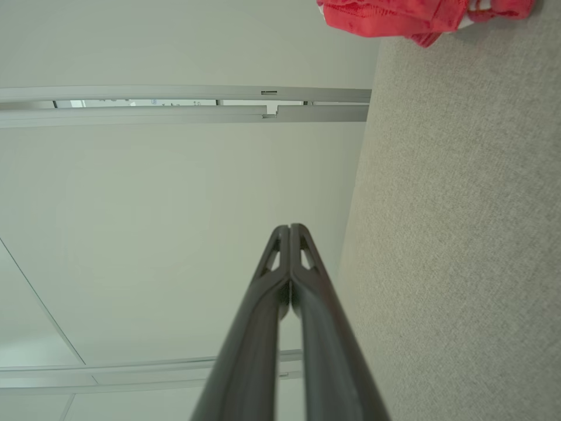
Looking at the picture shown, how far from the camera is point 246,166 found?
2.354ft

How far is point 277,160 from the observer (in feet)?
2.370

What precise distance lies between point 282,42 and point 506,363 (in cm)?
62.8

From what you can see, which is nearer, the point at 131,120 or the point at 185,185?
the point at 131,120

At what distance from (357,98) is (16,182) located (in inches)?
32.12

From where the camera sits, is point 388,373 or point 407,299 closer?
point 407,299

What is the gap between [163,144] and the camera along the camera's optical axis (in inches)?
26.23

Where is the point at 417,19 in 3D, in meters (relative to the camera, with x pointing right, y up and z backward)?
(0.077, 0.108, -0.159)

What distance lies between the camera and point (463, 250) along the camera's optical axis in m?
0.200

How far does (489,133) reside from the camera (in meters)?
0.173

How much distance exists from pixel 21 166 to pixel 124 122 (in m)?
0.257

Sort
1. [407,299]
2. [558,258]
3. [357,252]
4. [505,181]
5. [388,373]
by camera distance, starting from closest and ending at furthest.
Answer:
[558,258]
[505,181]
[407,299]
[388,373]
[357,252]

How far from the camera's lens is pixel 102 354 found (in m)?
1.015

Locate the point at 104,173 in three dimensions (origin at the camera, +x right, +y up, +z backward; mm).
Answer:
(-412, 86, -671)

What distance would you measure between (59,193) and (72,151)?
0.405 feet

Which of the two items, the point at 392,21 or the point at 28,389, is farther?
the point at 28,389

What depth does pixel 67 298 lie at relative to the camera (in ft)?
2.777

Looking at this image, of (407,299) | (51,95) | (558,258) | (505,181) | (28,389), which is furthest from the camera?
(28,389)

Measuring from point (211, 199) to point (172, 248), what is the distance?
0.196 meters

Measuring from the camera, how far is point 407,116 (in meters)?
0.268

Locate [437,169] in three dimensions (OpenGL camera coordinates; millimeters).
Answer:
(123, 32, -224)

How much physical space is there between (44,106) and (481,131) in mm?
732

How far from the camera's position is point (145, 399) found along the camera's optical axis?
1.002 metres
